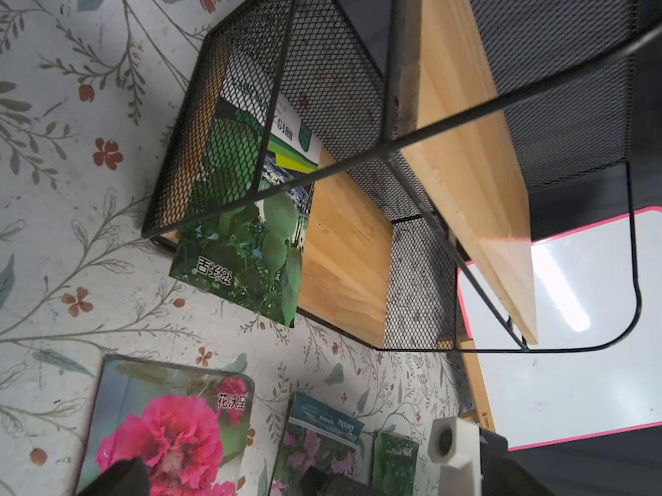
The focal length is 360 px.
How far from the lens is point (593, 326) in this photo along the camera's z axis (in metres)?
0.553

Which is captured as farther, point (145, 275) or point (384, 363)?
point (384, 363)

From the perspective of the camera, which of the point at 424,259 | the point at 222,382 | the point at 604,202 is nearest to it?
the point at 222,382

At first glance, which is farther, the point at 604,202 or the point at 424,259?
the point at 604,202

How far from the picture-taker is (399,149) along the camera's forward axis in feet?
0.393

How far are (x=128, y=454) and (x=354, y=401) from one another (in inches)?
9.39

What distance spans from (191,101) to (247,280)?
0.391ft

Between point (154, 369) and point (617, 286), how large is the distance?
0.609m

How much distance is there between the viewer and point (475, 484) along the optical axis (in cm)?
24.1

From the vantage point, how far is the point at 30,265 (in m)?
0.162

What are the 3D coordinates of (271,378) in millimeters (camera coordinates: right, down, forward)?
(-49, 100, 281)

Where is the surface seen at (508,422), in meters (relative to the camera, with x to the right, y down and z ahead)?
(0.301, 0.281, 0.612)

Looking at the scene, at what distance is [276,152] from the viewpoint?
297 millimetres

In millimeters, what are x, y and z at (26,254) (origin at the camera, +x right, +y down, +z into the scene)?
(-145, 3, 161)

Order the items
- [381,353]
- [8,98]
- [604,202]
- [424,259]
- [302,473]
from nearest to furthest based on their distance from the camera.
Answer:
[8,98] < [302,473] < [381,353] < [424,259] < [604,202]

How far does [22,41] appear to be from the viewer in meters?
0.174

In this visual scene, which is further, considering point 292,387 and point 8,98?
point 292,387

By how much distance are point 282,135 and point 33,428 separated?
248 mm

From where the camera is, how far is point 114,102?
20.8 cm

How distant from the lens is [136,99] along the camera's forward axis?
0.720 feet

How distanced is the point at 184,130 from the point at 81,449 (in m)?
0.179

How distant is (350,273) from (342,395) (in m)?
0.117

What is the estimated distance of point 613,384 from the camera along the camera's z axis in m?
0.575
